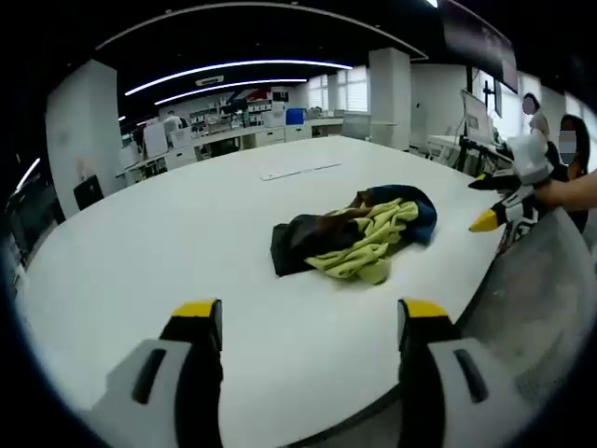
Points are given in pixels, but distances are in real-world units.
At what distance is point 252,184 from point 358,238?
408 millimetres

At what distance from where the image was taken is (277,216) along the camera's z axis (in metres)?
0.40

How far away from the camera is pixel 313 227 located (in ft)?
0.94

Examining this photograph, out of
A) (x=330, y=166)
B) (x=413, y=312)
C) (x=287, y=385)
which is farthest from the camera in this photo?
(x=330, y=166)

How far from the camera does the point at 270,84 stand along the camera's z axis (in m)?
5.74

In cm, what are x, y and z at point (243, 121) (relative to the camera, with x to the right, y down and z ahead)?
(-188.1, -289.5, 511.6)

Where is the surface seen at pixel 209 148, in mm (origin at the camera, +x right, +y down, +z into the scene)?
(-1668, -1203, 2906)

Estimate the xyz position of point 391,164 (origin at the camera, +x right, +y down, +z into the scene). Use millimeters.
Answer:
(320, -209, 684)

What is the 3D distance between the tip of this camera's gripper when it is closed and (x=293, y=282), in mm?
132

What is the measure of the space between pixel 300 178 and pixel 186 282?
431mm

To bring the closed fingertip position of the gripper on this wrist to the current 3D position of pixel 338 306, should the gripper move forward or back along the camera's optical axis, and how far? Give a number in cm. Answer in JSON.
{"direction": "forward", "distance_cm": 8.9}

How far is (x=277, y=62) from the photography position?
3990 millimetres

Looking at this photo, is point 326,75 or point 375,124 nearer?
point 375,124

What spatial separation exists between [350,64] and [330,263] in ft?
21.98

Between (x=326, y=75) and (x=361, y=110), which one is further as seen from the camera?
(x=326, y=75)

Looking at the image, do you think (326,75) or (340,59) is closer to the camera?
(340,59)

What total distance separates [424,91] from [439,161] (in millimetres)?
3377

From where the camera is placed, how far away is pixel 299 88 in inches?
247.32

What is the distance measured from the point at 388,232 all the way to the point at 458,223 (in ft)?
0.71

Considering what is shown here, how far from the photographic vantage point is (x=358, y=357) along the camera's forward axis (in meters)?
0.16

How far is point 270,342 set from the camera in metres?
0.18

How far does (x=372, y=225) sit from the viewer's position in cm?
27.7

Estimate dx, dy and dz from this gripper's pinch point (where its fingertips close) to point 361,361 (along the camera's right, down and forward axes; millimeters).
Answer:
(56, 89, 27)

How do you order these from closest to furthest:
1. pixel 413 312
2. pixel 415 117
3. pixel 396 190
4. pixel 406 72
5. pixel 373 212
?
pixel 413 312 → pixel 373 212 → pixel 396 190 → pixel 406 72 → pixel 415 117

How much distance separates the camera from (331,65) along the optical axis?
4.64m

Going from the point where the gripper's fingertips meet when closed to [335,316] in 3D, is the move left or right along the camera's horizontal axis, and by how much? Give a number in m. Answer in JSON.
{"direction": "right", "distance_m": 0.034}

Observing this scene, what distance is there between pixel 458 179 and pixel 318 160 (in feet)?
1.83
